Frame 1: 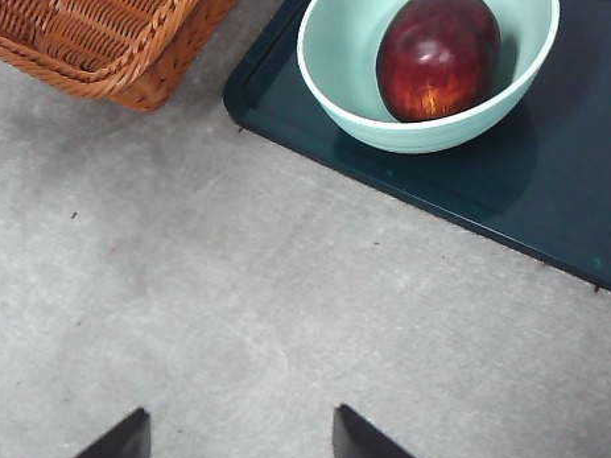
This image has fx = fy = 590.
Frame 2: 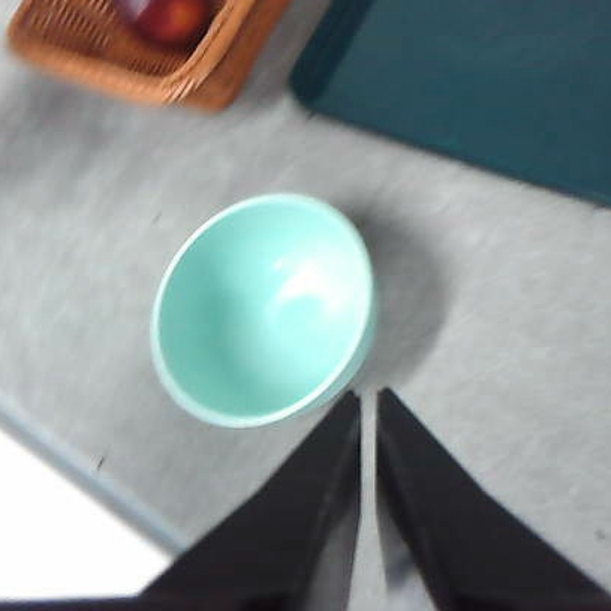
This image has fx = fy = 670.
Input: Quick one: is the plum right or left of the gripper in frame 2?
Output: left
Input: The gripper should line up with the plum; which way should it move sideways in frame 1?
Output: right
